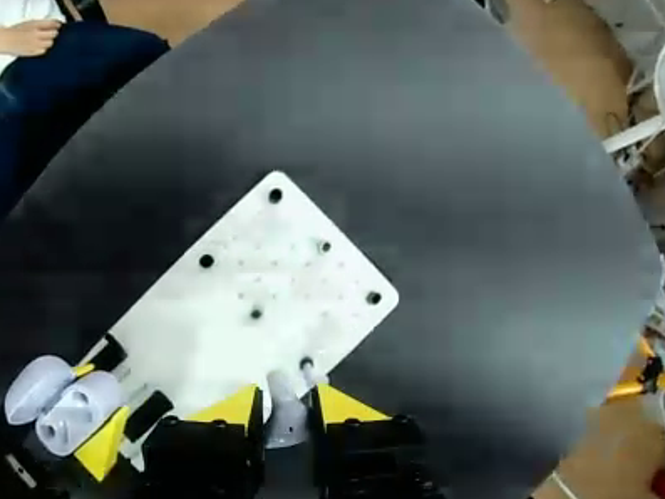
Which is closest to the camera between pixel (x=263, y=379) and pixel (x=474, y=69)?
Answer:
pixel (x=263, y=379)
What is the distance between the camera and pixel (x=436, y=5) in mm?
Answer:
364
Tell me the distance from the camera to pixel (x=300, y=129). (in mm)
Answer:
318
So how far away from us is pixel (x=489, y=315) in this picture in mm?
Answer:
326
Tell me the distance from the camera to pixel (x=406, y=91). (in mm)
Answer:
339
distance camera pixel (x=483, y=183)
(in mm)
Answer:
340
How distant is pixel (x=474, y=69) from pixel (x=263, y=379) in mm?
Answer:
403
